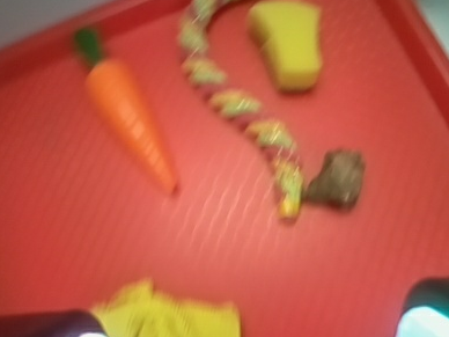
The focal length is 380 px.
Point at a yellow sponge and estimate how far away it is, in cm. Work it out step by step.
Location: (287, 44)
Opposite edges: (260, 46), (319, 43)
Span in pixels = √((319 − 260)² + (46 − 43)²) = 59 px
Actual span ≈ 3.9 cm
Depth = focal length × actual span ÷ span in pixels = 380 × 3.9 ÷ 59 = 25.1 cm
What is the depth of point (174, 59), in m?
0.264
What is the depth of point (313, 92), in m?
0.259
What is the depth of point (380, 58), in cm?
26.5
